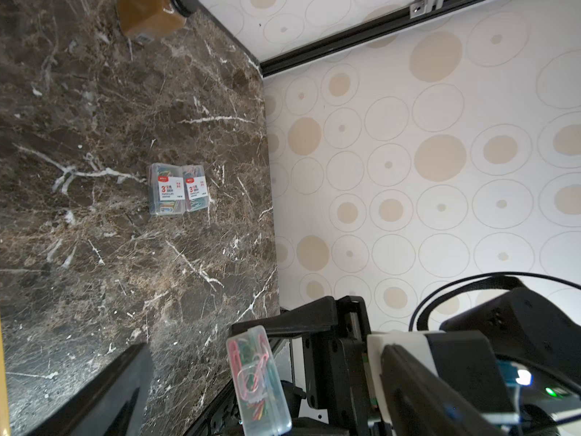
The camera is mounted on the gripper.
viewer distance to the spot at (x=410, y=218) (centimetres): 67.0
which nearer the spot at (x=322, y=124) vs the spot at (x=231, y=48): spot at (x=231, y=48)
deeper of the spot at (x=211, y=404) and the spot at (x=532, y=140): spot at (x=532, y=140)
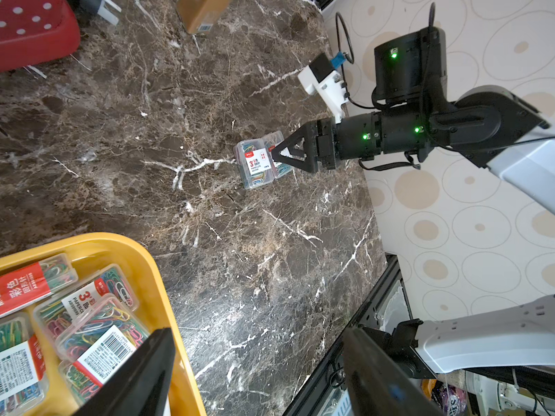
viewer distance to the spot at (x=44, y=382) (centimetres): 17.5
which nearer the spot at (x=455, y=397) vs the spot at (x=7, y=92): spot at (x=7, y=92)
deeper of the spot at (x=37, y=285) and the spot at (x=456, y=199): spot at (x=456, y=199)
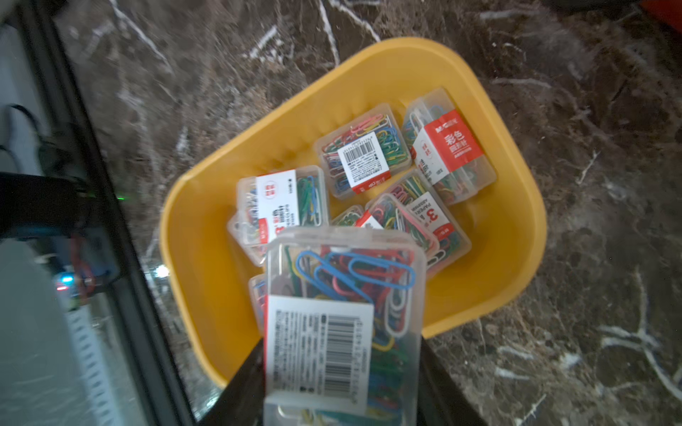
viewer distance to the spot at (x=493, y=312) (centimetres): 18.9
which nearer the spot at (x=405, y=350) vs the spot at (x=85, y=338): spot at (x=405, y=350)
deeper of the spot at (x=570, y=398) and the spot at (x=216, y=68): spot at (x=216, y=68)
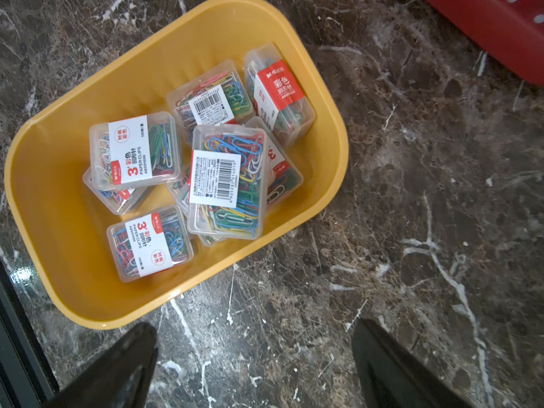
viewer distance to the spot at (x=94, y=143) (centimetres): 17.3
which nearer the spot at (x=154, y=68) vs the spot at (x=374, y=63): spot at (x=154, y=68)
